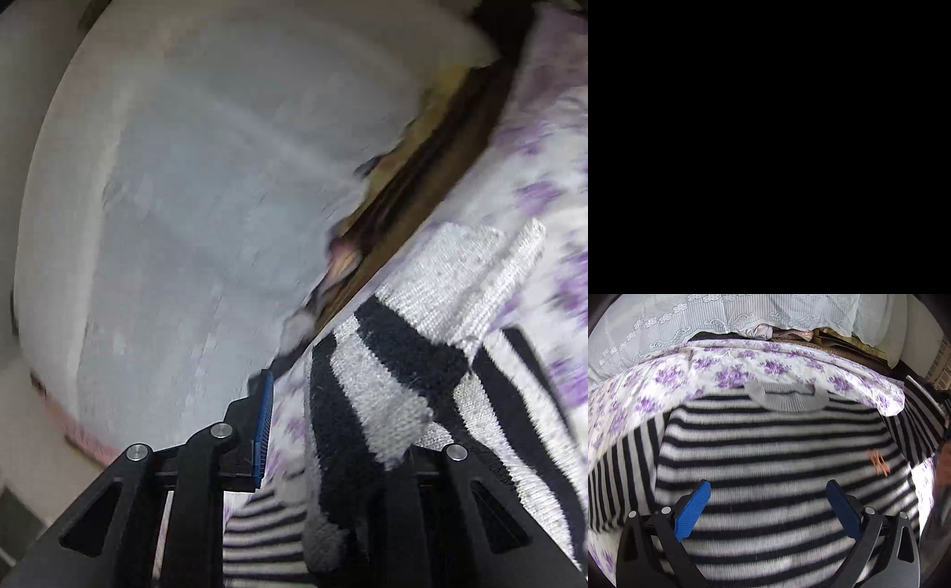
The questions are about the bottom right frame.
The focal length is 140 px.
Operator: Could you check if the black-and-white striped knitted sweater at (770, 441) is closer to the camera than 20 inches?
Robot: Yes.
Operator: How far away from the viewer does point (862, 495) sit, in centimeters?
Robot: About 14.5 centimeters.
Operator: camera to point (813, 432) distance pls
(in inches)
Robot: About 7.9 inches.
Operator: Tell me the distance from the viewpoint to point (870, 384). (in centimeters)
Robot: About 29.8 centimeters.
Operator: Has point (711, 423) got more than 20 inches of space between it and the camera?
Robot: No.
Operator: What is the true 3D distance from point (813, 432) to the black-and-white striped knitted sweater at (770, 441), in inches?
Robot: About 2.7 inches.
